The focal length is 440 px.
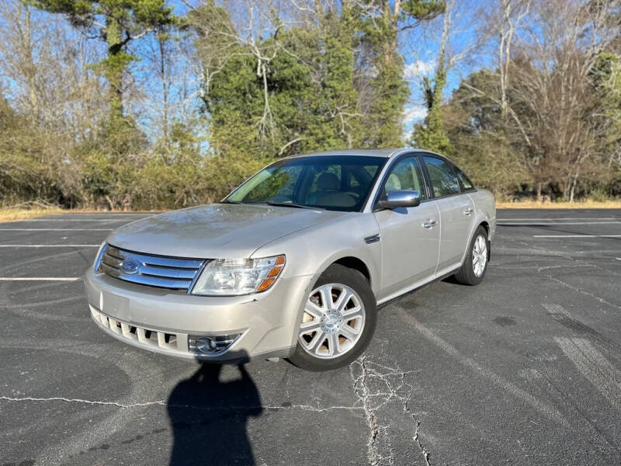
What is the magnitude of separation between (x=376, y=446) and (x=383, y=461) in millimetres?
130

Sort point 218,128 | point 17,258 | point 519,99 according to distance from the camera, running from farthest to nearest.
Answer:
point 519,99 → point 218,128 → point 17,258

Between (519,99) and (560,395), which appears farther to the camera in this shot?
(519,99)

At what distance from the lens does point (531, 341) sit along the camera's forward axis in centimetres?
380

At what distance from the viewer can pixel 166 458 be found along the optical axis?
7.58 ft

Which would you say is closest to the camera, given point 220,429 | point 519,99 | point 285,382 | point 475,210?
point 220,429

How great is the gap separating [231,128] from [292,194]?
18.7 meters

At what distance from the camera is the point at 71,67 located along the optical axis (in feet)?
73.4

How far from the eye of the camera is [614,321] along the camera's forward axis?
14.1 feet

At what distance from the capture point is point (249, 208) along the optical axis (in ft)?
12.7

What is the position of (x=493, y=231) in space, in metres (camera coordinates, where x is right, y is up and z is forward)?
(2.45, 0.03, 5.91)

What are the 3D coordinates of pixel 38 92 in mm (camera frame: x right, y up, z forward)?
(-12878, 6632, 20844)

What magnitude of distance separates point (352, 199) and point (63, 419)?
2.58m

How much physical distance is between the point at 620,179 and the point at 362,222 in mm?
25126

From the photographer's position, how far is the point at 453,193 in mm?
4984

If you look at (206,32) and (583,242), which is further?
(206,32)

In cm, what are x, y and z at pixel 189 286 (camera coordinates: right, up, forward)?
(-76, -34, 274)

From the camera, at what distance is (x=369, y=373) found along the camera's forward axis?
10.7 ft

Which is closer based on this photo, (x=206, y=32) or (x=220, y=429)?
(x=220, y=429)

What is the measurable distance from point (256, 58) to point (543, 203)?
16.3m

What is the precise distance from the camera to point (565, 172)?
22.2 meters

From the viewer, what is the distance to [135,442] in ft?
8.04

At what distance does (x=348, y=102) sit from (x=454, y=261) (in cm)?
1956
